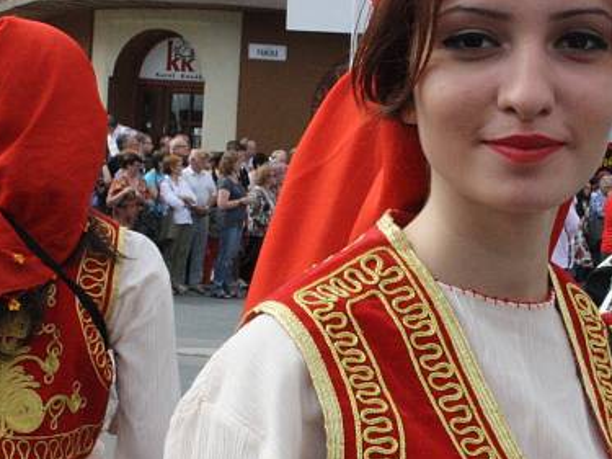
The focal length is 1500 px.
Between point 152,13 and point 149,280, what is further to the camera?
point 152,13

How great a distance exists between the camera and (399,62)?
5.72 ft

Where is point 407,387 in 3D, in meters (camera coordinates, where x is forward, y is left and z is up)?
(1.59, -0.11, -0.17)

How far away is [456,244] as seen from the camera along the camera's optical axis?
171 cm

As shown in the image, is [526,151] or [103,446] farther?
[103,446]

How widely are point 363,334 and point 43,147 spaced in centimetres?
177

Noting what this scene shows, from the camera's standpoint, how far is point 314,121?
2078mm

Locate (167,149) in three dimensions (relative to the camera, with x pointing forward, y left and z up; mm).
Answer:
(18304, 1686, 972)

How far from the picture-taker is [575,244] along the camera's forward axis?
18.4 m

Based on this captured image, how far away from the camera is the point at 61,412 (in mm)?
3201

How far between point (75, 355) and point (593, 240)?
17714 mm

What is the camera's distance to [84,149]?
327cm

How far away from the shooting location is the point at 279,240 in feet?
6.60

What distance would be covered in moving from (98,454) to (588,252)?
656 inches

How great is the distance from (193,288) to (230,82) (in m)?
5.78

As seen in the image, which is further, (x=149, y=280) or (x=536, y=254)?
(x=149, y=280)

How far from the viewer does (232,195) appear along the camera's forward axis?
58.7 feet

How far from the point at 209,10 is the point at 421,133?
21305mm

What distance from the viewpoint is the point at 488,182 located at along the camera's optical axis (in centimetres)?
164

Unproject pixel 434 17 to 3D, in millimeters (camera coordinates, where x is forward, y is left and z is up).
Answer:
(1650, -142, 233)

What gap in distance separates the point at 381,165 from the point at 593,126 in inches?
12.8

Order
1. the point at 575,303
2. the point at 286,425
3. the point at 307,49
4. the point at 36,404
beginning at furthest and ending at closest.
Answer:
the point at 307,49
the point at 36,404
the point at 575,303
the point at 286,425

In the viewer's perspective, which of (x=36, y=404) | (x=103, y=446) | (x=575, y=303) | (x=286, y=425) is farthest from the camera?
(x=103, y=446)
